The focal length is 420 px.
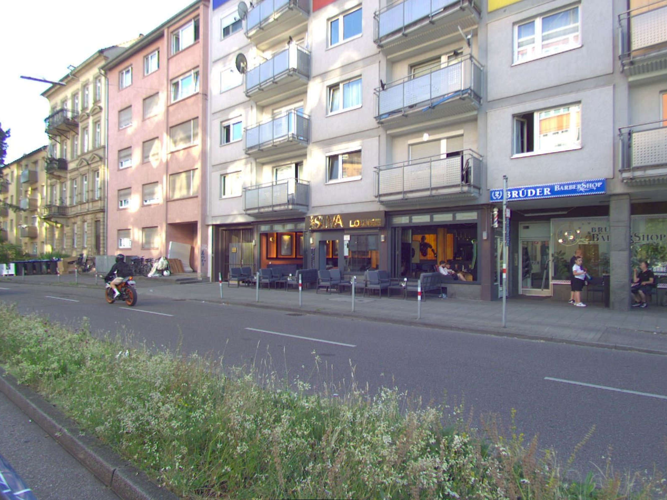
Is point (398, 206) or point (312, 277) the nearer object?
point (398, 206)

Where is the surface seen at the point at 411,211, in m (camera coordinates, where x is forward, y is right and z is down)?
(15.25, 2.83, -1.38)

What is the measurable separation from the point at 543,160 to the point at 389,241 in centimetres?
581

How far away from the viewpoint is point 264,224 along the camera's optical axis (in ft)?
66.7

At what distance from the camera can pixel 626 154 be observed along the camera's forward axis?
11.3m

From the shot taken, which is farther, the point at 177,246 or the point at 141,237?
the point at 141,237

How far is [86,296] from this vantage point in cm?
1681

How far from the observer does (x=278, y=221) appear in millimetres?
19536

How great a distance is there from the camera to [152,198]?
27320 millimetres

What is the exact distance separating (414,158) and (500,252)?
4.52 m

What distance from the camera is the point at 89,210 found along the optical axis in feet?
107

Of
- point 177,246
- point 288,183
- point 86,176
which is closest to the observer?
point 288,183

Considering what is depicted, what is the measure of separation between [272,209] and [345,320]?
341 inches

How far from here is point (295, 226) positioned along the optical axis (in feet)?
62.1

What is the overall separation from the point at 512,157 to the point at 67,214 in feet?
122

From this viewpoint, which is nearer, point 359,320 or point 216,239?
point 359,320

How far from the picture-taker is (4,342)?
6222 mm

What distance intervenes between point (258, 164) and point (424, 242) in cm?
934

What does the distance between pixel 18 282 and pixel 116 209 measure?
25.5 feet

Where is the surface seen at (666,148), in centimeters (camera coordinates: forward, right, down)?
(1017, 790, -234)

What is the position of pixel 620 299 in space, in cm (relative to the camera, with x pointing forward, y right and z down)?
(1142, 765, 129)

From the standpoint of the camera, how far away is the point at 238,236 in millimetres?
24024

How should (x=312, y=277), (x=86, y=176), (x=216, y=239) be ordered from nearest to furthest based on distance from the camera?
(x=312, y=277)
(x=216, y=239)
(x=86, y=176)
